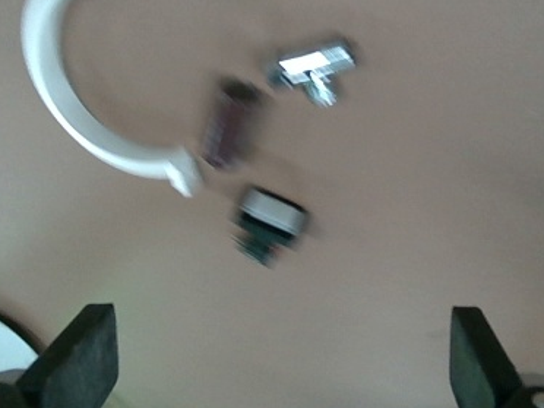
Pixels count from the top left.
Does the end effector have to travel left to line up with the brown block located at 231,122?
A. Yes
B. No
A
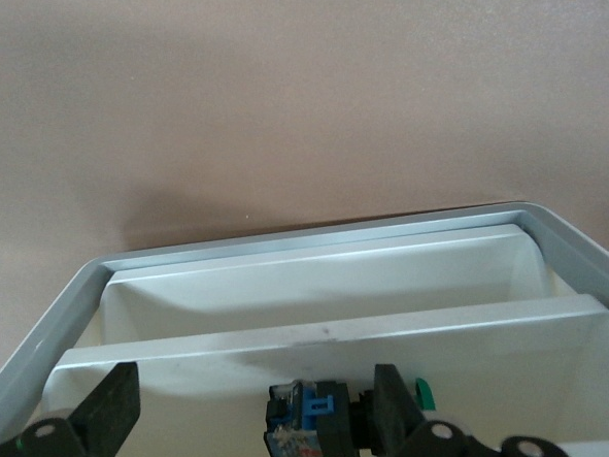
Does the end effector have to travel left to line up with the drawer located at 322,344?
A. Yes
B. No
B
